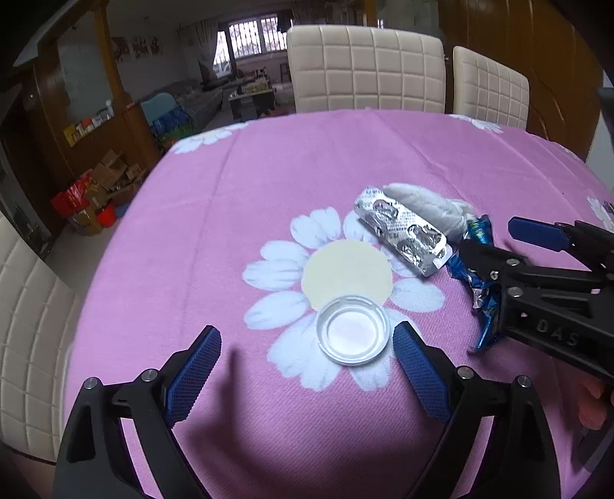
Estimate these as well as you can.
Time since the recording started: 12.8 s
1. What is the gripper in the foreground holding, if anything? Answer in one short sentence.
The gripper in the foreground is open and holding nothing.
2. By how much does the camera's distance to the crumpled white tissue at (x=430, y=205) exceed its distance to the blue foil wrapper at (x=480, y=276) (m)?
0.025 metres
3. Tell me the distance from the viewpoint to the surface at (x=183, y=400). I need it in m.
0.066 metres
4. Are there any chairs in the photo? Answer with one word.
Yes
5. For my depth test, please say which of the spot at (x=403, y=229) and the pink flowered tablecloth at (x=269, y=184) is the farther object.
the pink flowered tablecloth
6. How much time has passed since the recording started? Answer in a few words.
12.8 seconds
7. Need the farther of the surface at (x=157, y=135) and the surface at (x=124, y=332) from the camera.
the surface at (x=157, y=135)
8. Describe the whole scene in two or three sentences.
A table with a pink cloth printed with white flowers stands in a room, with cream padded chairs around it. A small round clear or white item, a silver patterned wrapper, a crumpled white item and a shiny blue wrapper lie on the table. Black gripper jaws with blue pads reach in from the front and from the right, and boxes and a window can be seen in the background.
